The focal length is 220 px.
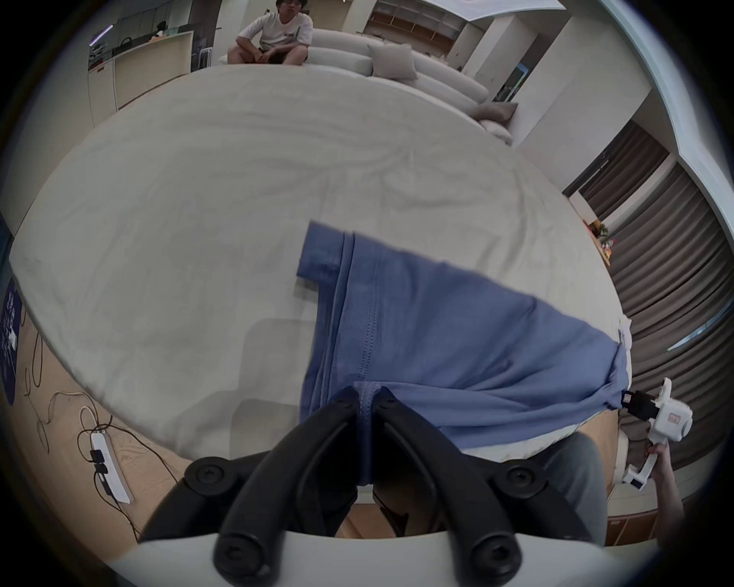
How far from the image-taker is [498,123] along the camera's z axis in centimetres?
134.0
